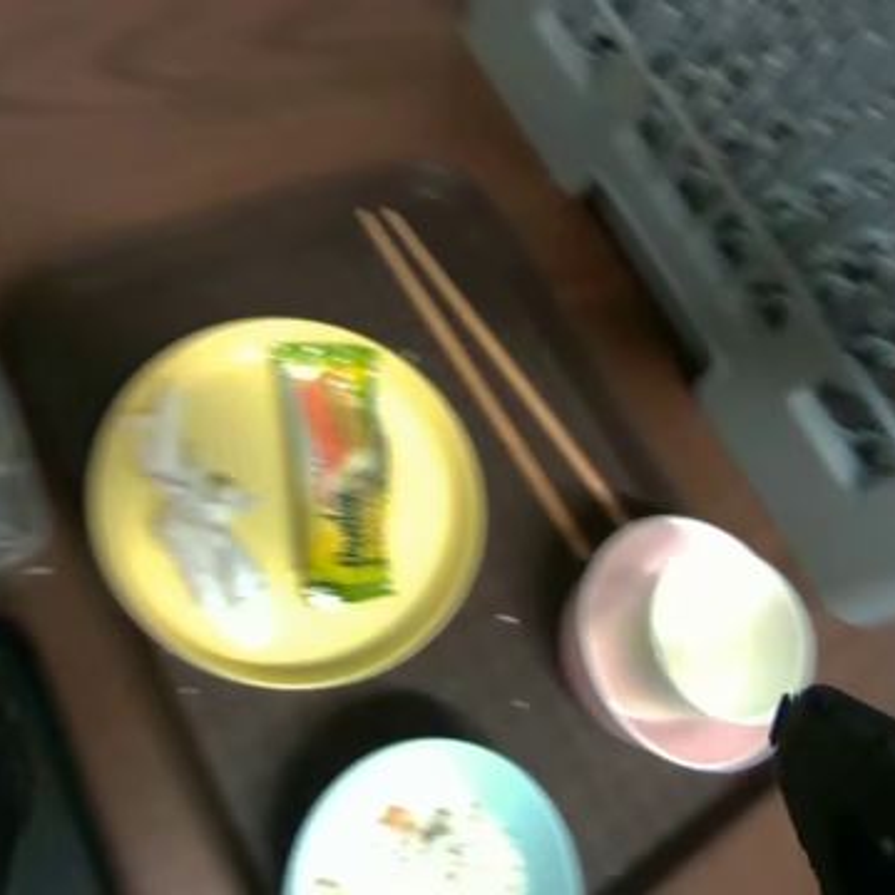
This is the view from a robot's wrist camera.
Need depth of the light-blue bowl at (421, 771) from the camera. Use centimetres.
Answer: Somewhere near 35.3 cm.
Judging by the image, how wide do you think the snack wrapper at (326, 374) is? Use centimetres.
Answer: It's about 4.8 cm across.
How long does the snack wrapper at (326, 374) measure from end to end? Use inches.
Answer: Around 5.3 in, longest side.
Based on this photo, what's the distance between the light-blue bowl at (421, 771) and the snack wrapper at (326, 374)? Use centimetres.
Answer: It comes to 19.9 cm.
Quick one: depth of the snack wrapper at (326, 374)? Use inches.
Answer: 16.6 in, roughly.
